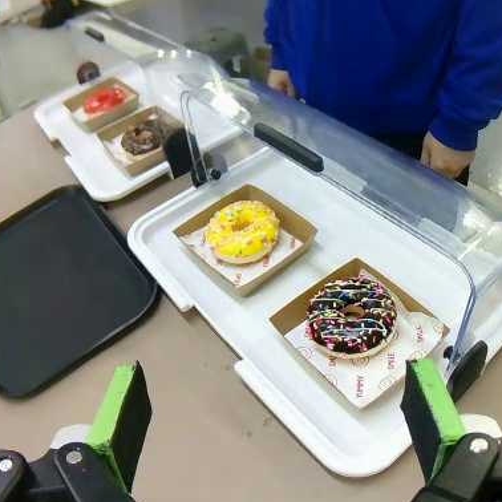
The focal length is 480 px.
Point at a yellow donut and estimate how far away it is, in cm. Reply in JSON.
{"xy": [242, 231], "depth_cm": 58.6}
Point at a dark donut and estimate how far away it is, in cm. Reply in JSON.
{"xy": [353, 311], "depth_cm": 48.1}
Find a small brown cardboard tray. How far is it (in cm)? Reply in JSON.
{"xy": [245, 278], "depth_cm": 56.5}
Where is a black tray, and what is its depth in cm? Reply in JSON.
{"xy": [53, 283], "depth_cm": 59.8}
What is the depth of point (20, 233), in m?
0.679
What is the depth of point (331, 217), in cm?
63.8
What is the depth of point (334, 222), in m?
0.632
